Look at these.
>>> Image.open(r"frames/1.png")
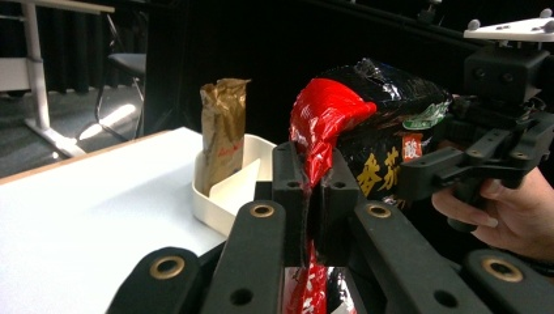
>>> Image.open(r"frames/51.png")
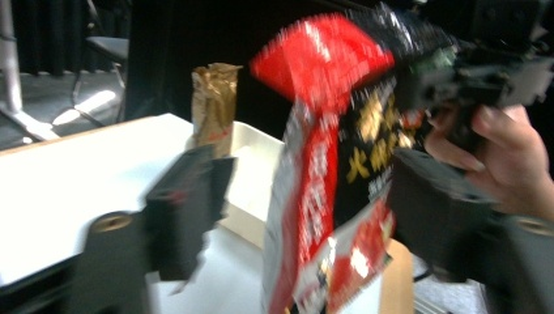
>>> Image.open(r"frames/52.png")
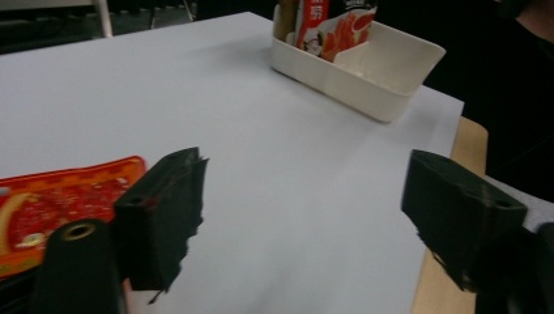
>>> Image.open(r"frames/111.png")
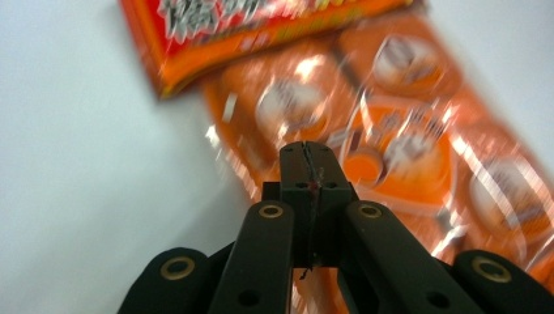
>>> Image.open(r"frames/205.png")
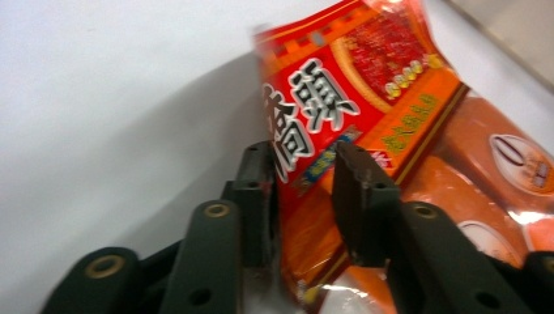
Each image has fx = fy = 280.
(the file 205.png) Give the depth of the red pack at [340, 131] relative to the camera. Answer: That's 10.8 cm.
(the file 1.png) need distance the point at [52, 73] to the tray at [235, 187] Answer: It's about 221.2 cm.
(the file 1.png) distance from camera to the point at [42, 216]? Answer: Approximately 33.0 cm.
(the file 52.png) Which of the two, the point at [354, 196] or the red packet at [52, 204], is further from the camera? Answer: The point at [354, 196] is more distant.
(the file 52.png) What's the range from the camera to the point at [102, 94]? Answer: Looks like 31.7 cm.
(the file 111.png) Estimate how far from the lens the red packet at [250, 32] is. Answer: 15.4 cm or so.
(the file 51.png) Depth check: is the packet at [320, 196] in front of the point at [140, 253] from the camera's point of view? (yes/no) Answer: No
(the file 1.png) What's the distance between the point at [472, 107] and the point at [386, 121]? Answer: Estimated: 13.9 cm.
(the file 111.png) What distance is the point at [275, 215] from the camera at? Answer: The point at [275, 215] sits about 7.3 cm away.
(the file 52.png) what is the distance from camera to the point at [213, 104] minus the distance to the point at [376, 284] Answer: 13.6 cm behind.
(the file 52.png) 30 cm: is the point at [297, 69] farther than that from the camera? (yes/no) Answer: Yes
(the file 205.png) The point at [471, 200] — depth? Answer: About 10.4 cm.
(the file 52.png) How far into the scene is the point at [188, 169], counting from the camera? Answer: Roughly 8.2 cm.
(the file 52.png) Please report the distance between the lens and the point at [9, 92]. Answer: The point at [9, 92] sits about 28.8 cm away.
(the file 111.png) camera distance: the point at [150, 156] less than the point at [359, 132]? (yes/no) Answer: No
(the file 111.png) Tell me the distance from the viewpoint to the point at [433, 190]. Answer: About 11.5 cm from the camera.
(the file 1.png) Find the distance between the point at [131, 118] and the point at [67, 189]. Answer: About 180.7 cm.
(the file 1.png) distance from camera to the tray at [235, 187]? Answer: I'd estimate 41.4 cm.
